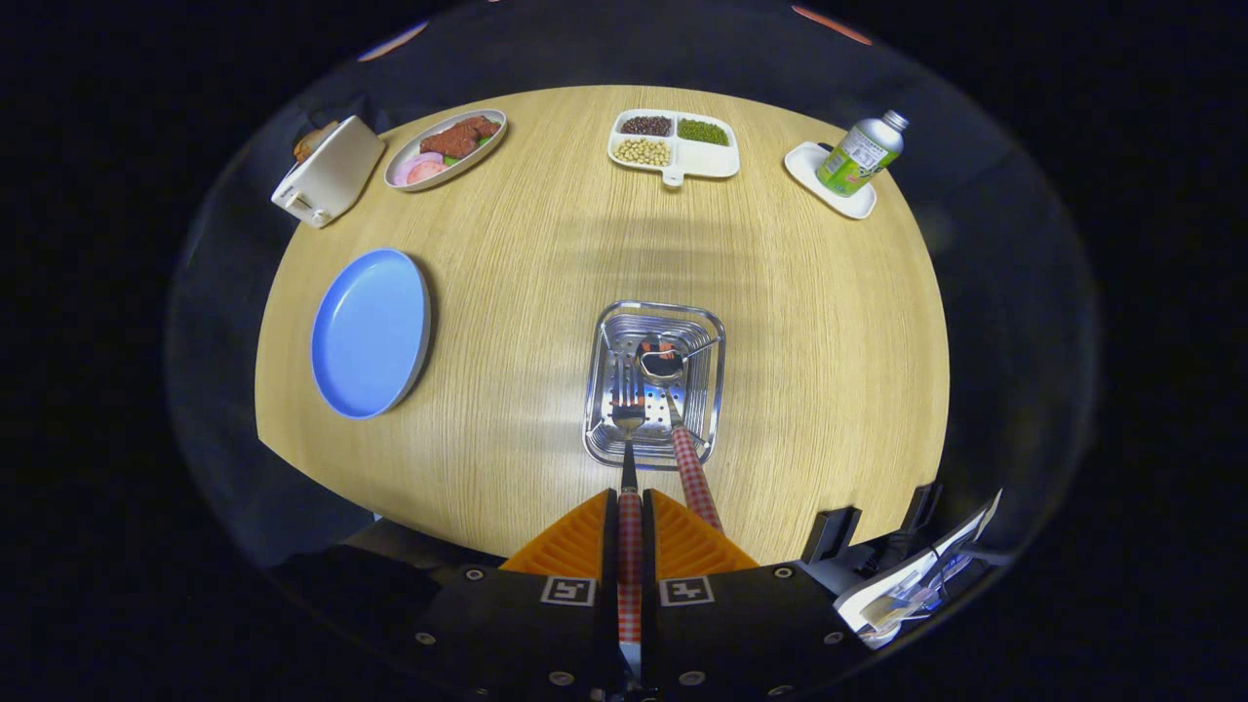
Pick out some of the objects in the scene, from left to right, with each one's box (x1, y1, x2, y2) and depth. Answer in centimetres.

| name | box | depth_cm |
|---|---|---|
| metal tray | [583, 300, 725, 470] | 27.4 |
| white divided plate | [606, 109, 740, 187] | 29.0 |
| white divided plate | [784, 141, 877, 219] | 29.5 |

